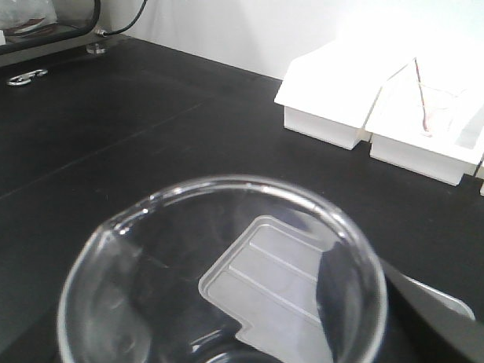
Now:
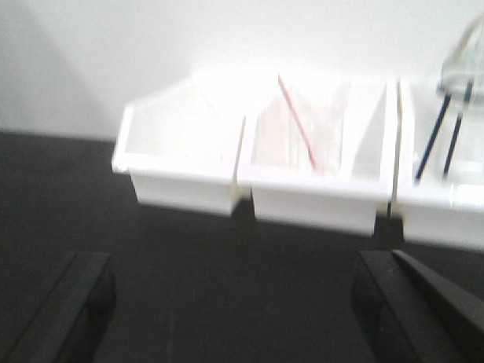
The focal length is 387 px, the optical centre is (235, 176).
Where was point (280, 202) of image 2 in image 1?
[392, 149]
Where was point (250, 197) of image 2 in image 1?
[369, 139]
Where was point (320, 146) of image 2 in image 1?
[434, 113]
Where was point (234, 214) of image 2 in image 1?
[354, 148]
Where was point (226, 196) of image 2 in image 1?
[352, 136]
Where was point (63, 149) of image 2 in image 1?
[224, 74]
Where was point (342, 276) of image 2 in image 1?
[425, 206]
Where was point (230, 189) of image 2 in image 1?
[356, 133]
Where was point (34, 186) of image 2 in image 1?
[210, 100]
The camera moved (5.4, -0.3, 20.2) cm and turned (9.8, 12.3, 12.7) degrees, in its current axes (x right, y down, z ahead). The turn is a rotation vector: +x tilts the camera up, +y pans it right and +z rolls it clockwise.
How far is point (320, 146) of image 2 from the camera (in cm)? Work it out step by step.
In image 1: (434, 113)
Lens distortion: small
Without the rotation = (434, 113) rotated by (-9.8, -12.3, -12.7) degrees = (326, 152)
Parallax in x = 326 - 320 = 6 px, too small to triangulate
Depth ≈ 51.9 cm
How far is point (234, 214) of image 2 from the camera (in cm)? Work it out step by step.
In image 1: (354, 148)
Lens distortion: small
Without the rotation = (354, 148) rotated by (-9.8, -12.3, -12.7) degrees = (266, 198)
Parallax in x = 266 - 234 = 32 px
Pixels from centre = 266 - 235 = 31 px
Depth = (focal length × move right - pixels from centre × move ahead) / parallax = (387 × 5.4 - 31 × 20.2) / 32 = (2089.8 - 626.2) / 32 = 1463.6 / 32 = 45.7 cm
